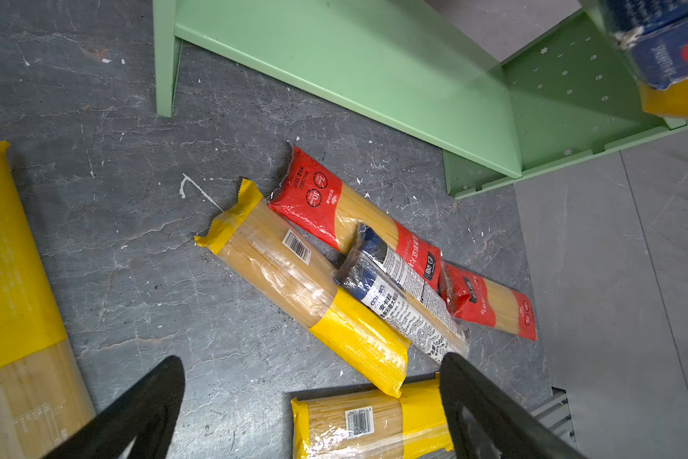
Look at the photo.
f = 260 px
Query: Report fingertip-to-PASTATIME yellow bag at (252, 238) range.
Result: It's 19.3 centimetres.
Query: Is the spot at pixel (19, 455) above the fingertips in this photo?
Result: No.
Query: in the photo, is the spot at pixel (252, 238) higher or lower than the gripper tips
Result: In the photo, the spot at pixel (252, 238) appears higher than the gripper tips.
